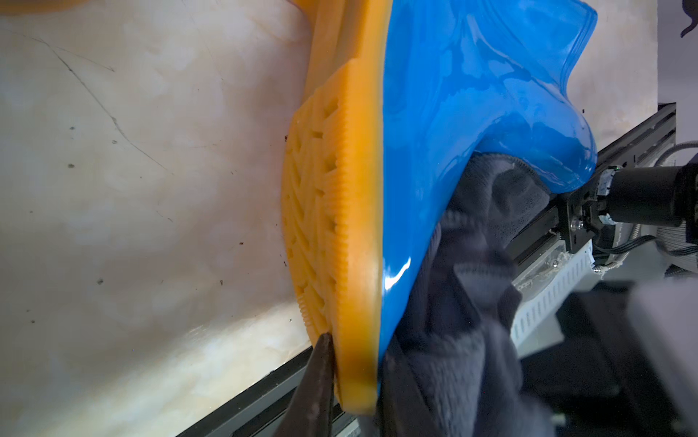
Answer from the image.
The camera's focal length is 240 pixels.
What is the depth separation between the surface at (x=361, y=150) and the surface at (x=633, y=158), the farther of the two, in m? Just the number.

0.273

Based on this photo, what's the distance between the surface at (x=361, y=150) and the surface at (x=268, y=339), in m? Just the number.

0.126

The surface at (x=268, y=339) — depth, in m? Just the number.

0.143

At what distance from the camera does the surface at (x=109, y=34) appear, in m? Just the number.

0.103

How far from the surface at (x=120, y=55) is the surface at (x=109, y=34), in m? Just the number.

0.008

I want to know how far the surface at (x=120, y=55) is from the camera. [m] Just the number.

0.105

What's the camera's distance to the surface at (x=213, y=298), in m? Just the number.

0.129

